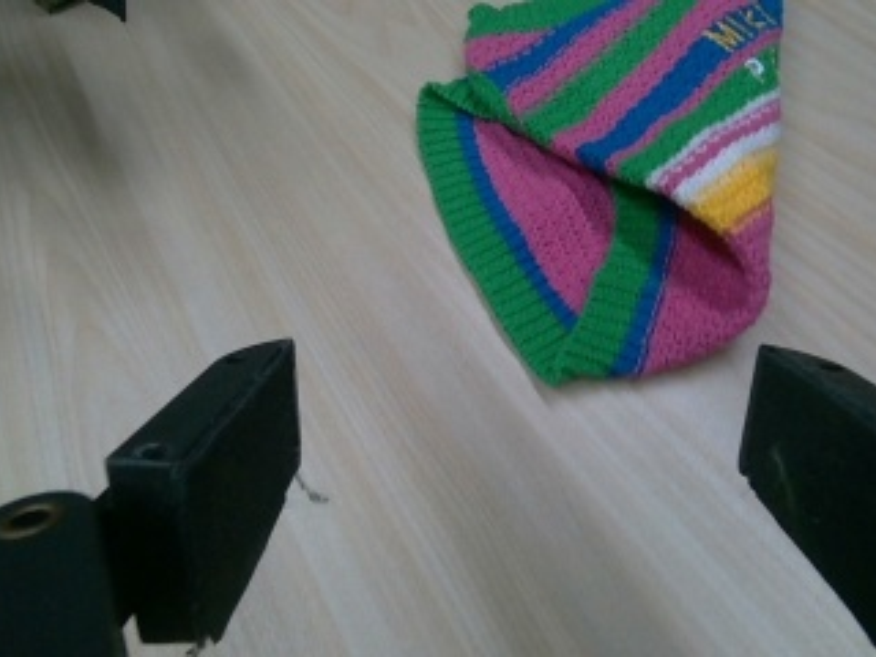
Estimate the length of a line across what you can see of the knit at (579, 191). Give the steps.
Actual size ~ 12.0 cm
Opposite edges: (433, 191), (770, 191)
Size in the image = 770 - 433 = 337 px
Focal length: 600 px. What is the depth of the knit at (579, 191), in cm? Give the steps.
Distance from the camera = focal length * actual size / size in the image = 600 * 12.0 / 337 = 21.4 cm
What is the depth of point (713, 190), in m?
0.19
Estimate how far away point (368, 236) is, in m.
0.23
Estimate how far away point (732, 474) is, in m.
0.18
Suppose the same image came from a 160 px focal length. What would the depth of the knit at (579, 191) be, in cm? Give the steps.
Distance from the camera = focal length * actual size / size in the image = 160 * 12.0 / 337 = 5.7 cm
